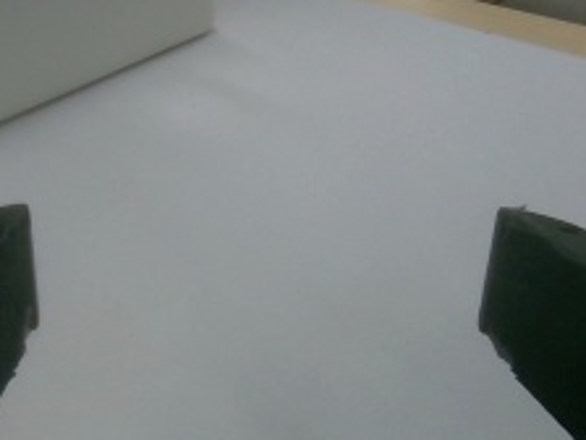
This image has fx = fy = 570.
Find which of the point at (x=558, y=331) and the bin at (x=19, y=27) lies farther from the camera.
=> bin at (x=19, y=27)
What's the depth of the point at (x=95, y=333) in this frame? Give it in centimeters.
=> 22.8
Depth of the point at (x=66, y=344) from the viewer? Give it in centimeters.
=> 22.4
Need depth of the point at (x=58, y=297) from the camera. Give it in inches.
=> 9.5
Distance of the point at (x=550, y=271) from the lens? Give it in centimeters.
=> 8.9
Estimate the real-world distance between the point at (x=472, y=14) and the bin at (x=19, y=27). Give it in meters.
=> 0.365
